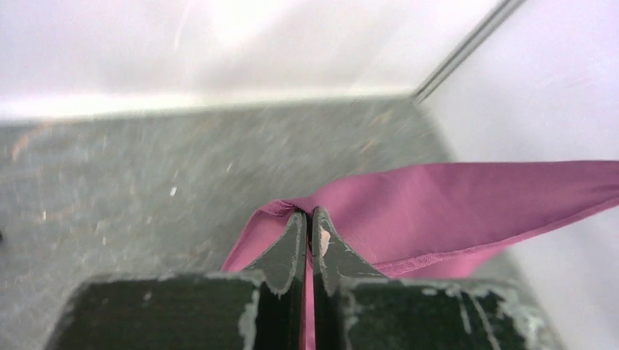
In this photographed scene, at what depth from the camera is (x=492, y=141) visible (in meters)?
0.73

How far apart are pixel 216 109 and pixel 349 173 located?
0.921 ft

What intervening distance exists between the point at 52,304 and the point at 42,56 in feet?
1.04

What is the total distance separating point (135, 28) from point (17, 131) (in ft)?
0.74

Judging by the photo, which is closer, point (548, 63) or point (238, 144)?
point (238, 144)

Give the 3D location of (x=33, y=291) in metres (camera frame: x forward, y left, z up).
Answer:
(0.369, 0.331, -0.136)

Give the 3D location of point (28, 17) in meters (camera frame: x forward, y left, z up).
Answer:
(0.365, 0.333, 0.185)

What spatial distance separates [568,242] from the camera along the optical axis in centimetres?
62.6

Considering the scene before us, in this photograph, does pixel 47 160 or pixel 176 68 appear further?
pixel 176 68

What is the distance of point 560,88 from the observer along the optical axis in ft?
1.98

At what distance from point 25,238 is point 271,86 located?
447mm

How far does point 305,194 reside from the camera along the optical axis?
0.57m

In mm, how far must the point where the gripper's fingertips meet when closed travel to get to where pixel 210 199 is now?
387

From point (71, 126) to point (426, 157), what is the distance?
2.247ft

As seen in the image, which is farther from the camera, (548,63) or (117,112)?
(548,63)

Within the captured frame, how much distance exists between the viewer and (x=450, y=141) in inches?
31.59

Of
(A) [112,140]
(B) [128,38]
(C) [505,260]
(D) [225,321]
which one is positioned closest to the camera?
(D) [225,321]

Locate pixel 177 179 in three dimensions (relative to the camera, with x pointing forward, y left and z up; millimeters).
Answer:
(494, 216, -5)

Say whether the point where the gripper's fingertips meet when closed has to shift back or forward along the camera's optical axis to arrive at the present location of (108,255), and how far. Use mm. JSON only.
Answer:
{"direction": "forward", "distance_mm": 263}

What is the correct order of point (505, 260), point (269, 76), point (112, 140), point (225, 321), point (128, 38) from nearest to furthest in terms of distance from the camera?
point (225, 321)
point (128, 38)
point (112, 140)
point (269, 76)
point (505, 260)

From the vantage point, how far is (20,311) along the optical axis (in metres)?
0.36

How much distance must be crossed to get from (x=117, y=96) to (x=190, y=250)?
0.28 meters

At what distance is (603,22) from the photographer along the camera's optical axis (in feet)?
1.77

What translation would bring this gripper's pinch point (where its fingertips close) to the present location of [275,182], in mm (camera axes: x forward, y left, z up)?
(407, 67, 7)

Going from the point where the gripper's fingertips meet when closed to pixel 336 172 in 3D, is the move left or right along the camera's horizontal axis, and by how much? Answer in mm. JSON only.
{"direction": "right", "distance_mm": 44}

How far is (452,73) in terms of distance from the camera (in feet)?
2.60

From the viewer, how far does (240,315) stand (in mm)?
31
